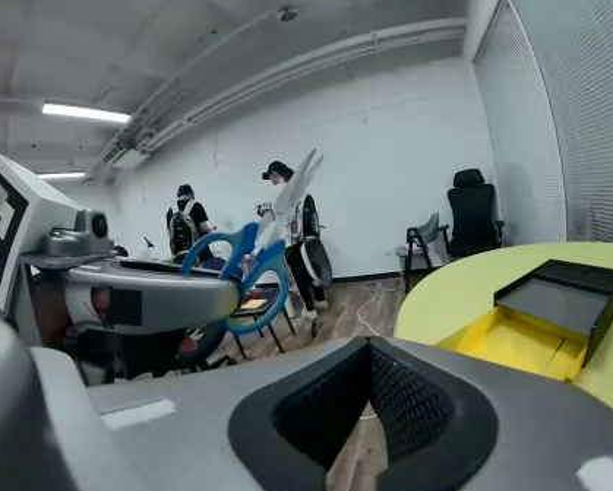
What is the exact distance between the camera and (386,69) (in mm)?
2132

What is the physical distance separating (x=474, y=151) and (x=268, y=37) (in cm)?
296.1

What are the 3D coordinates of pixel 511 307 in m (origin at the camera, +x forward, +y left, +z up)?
(0.297, -0.374, -0.133)

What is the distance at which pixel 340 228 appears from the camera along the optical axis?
2.876 m

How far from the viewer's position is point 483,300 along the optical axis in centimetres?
43.9

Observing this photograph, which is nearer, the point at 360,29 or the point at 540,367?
the point at 540,367

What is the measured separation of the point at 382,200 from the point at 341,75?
179.2 centimetres

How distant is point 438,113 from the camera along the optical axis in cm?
196.8

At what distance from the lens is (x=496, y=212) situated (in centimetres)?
180.2

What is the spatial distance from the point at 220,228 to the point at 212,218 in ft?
0.793

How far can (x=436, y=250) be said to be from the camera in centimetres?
235.0

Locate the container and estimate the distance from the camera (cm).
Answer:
(549, 314), 22.6 cm

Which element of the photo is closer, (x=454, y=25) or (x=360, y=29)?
(x=454, y=25)

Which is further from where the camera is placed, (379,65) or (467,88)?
(379,65)

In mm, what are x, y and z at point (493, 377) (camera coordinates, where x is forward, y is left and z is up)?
(52, -59, -48)

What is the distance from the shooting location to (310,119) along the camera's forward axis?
2.730 m

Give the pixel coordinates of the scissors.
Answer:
(252, 262)

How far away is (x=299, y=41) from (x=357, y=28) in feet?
2.575

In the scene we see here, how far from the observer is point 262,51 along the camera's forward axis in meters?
2.466
